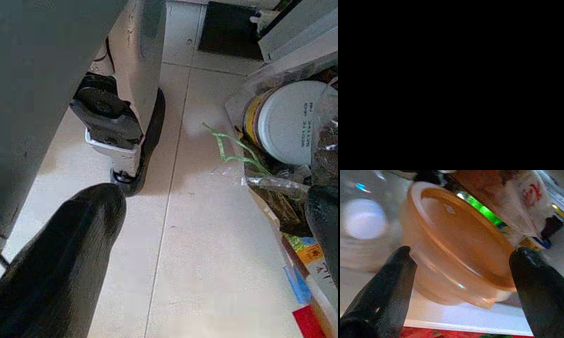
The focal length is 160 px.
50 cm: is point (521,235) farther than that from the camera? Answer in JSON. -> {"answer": false}
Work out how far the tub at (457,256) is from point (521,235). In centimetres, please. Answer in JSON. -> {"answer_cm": 30.5}
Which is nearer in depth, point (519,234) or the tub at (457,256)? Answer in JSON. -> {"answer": "tub at (457,256)"}
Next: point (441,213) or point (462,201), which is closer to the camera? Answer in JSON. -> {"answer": "point (441,213)"}
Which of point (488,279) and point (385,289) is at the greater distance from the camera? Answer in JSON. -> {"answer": "point (488,279)"}
